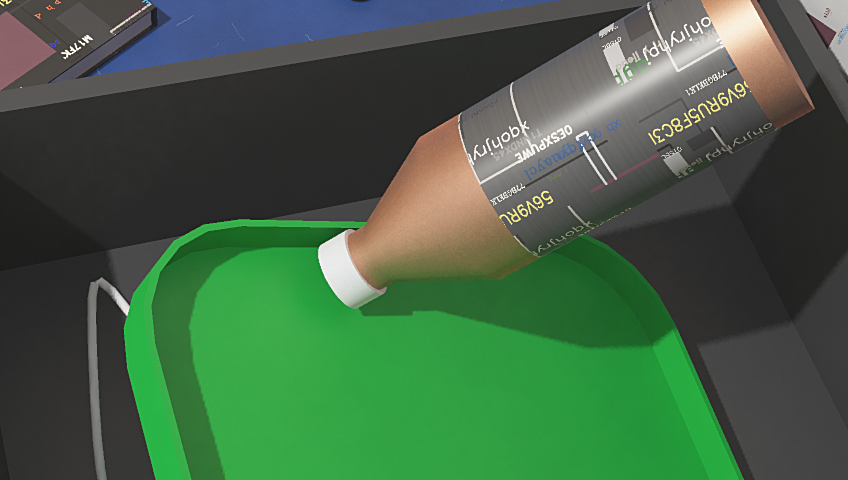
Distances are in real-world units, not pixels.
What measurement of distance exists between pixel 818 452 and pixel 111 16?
1.367 feet

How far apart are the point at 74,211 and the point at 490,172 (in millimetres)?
220

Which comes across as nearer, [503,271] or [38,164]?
[503,271]

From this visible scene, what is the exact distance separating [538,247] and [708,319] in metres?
0.191

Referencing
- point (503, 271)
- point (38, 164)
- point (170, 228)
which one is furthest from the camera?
point (170, 228)

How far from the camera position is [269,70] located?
2.032 feet

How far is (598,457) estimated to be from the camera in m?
0.629

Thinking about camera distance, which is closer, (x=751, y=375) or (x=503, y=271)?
(x=503, y=271)

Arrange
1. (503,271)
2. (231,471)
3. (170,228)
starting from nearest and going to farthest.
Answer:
1. (231,471)
2. (503,271)
3. (170,228)

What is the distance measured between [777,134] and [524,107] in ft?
0.682

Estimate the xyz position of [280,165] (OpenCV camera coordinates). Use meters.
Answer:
(-0.067, -0.035, 0.681)

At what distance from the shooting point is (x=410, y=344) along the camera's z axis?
60.6 centimetres

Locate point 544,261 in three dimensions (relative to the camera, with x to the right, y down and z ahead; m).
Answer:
(0.056, 0.010, 0.680)

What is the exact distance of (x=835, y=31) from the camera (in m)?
0.689

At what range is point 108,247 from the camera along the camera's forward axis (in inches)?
27.28

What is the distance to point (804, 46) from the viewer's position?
0.664 meters

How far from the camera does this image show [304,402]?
56.0 centimetres

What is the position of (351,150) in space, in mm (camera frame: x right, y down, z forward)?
(-34, -42, 689)

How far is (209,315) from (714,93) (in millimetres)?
207

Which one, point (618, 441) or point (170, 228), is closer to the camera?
point (618, 441)

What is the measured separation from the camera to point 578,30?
2.183 feet

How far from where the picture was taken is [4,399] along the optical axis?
64.6 cm

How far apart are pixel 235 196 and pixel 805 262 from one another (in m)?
0.275
